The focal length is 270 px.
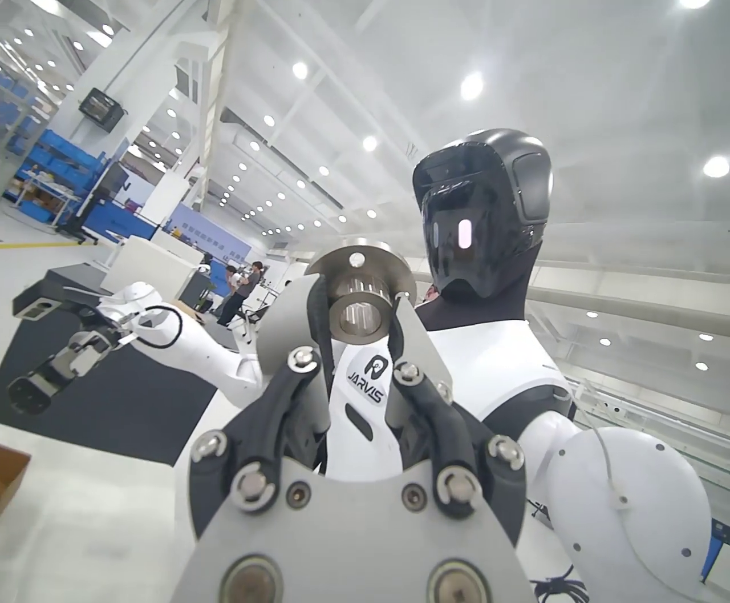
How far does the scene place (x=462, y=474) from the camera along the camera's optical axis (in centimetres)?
6.1

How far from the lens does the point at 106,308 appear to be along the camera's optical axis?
1.506ft

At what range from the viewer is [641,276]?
13.992 feet

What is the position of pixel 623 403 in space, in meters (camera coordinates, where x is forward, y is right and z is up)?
(5.855, 6.168, -2.264)

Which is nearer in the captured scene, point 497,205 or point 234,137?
point 497,205

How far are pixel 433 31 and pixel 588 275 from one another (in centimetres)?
481.8

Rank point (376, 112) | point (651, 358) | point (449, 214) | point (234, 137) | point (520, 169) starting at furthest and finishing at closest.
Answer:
1. point (234, 137)
2. point (651, 358)
3. point (376, 112)
4. point (449, 214)
5. point (520, 169)

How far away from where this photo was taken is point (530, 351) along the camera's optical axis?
0.323 m

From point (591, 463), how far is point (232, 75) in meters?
7.630

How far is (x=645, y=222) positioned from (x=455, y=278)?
5.481 metres

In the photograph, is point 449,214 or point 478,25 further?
point 478,25

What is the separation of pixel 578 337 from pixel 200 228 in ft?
31.378

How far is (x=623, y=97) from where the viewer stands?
2817 mm

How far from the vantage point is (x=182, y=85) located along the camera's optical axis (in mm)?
5366

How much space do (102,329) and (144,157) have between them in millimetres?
8307

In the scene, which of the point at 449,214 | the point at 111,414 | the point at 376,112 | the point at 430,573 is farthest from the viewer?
the point at 376,112

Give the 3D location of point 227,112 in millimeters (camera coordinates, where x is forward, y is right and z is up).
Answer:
(6508, -3156, 4752)

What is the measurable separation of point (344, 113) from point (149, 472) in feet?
19.414

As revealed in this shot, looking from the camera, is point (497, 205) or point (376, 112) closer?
point (497, 205)

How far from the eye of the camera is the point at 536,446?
0.837 ft

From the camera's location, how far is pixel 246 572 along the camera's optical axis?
0.047 m

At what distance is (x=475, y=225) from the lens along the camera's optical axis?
349mm

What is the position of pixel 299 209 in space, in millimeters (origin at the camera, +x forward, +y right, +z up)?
(8086, -1668, 2846)
